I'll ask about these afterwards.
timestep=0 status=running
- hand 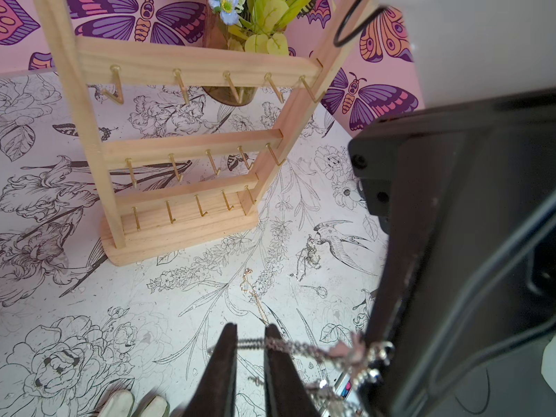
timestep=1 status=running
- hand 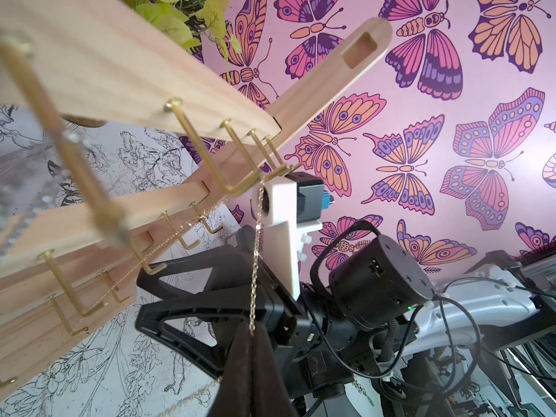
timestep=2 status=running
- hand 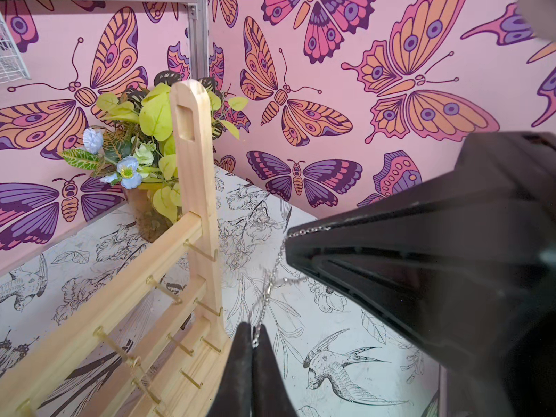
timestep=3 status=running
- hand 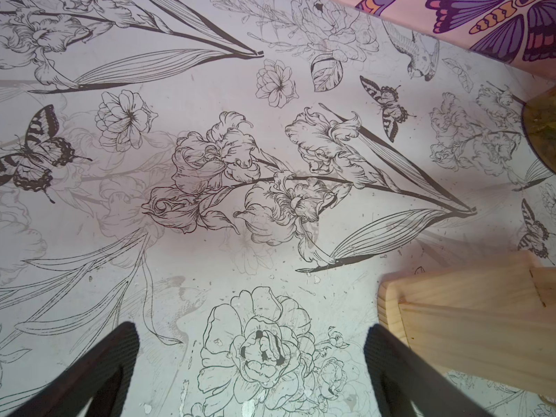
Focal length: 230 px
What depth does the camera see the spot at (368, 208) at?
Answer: 28.9 cm
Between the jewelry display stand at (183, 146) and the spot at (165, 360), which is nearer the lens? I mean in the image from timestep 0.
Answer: the jewelry display stand at (183, 146)
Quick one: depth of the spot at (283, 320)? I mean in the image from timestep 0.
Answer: 38.5 cm
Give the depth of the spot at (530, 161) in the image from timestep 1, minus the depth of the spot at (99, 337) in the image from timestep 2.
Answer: 45.8 cm
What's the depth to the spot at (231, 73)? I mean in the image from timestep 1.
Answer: 59.1 cm
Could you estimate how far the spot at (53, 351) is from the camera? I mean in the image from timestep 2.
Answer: 11.7 cm
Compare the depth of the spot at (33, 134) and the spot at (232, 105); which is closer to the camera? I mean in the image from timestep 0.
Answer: the spot at (33, 134)
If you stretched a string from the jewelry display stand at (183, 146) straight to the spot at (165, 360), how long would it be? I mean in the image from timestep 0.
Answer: 25.8 cm
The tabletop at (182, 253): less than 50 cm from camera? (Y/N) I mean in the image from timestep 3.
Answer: Y
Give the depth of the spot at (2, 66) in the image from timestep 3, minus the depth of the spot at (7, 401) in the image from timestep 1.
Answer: 2.9 cm
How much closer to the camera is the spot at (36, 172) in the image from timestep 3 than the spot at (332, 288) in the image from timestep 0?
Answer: 27.0 cm
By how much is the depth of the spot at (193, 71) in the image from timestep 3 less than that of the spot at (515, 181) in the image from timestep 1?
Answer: 35.4 cm
